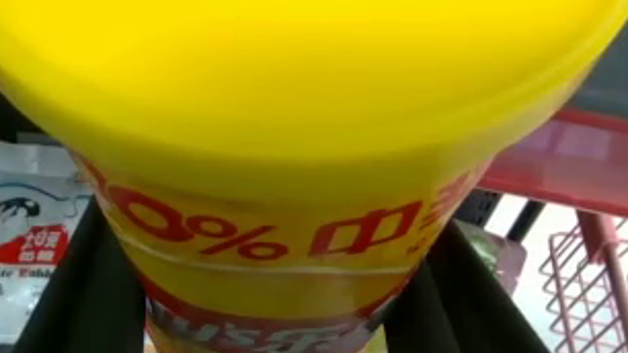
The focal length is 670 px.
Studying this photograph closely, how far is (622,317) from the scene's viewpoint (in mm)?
495

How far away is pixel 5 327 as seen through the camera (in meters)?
0.60

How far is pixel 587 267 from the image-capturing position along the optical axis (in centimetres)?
56.5

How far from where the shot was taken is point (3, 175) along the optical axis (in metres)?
0.66

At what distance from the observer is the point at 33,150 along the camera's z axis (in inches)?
26.87

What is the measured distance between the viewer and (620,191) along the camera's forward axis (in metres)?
0.30

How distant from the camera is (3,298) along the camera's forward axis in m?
0.60

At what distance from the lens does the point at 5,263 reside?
619 mm
